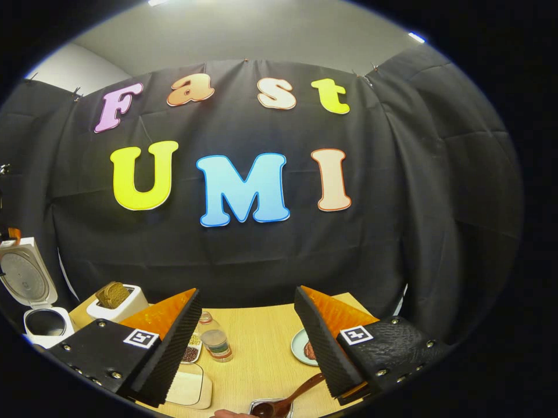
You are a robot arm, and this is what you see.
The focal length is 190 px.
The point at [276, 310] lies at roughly 57.7cm from the camera.
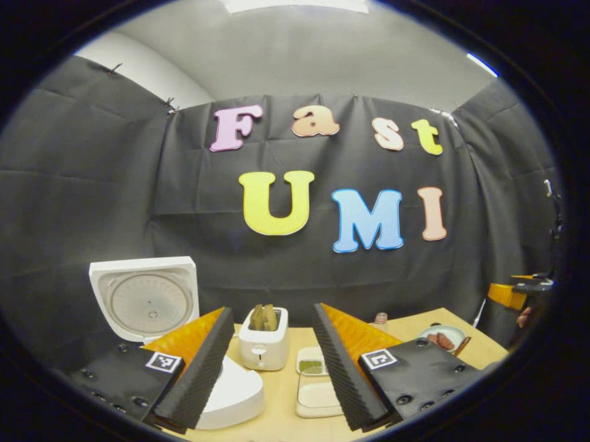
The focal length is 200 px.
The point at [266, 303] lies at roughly 86.2cm from the camera.
